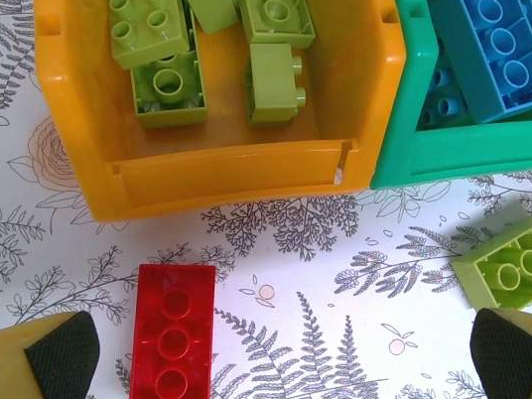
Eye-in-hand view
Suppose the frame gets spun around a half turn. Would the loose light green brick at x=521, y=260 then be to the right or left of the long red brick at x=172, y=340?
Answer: left
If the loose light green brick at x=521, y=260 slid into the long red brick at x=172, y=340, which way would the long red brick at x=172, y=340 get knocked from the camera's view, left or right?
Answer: left
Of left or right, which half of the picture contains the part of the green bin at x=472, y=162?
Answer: right
